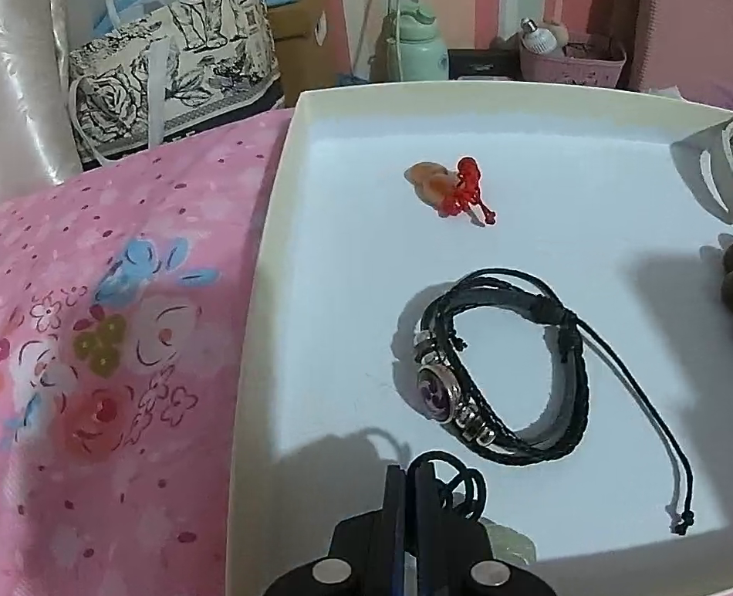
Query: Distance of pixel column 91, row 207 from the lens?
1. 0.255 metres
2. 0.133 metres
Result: 1. 0.255 metres
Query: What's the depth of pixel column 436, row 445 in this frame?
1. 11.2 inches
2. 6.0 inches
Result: 2. 6.0 inches
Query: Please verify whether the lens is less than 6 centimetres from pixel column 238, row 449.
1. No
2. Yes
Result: 1. No
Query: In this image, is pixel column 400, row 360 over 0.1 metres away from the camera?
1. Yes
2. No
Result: 1. Yes
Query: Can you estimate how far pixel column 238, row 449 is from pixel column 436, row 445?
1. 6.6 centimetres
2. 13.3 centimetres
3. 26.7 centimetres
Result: 1. 6.6 centimetres
